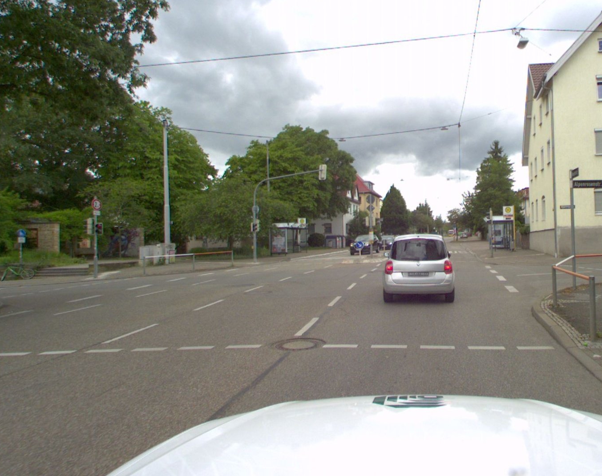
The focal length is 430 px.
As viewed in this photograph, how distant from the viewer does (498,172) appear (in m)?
62.4

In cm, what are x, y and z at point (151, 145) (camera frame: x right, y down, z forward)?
(-1299, -847, 4405)

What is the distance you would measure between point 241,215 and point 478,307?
27.1m

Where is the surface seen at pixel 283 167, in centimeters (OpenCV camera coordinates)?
(-134, -726, 4666)

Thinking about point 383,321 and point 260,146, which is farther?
point 260,146

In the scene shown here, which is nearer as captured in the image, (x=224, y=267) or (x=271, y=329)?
(x=271, y=329)

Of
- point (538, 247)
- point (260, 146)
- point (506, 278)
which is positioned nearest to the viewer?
point (506, 278)

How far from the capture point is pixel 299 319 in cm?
835

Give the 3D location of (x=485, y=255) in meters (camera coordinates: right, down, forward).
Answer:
(12.96, 1.27, 28.26)

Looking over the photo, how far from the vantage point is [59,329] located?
371 inches

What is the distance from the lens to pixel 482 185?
2512 inches

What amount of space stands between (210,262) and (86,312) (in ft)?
74.5

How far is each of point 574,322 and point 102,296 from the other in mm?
14286

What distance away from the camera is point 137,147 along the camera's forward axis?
1696 inches

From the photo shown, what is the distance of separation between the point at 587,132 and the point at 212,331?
21861 mm

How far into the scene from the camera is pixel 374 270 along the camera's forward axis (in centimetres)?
1908

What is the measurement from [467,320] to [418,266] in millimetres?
1781

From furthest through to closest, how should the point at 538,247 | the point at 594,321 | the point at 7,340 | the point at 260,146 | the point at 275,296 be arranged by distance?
the point at 260,146
the point at 538,247
the point at 275,296
the point at 7,340
the point at 594,321

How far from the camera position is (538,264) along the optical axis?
63.5 ft

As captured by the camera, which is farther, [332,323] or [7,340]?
[7,340]

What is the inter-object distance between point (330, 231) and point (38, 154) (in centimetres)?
3421

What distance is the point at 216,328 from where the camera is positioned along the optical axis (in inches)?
325

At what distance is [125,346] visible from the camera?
7439mm
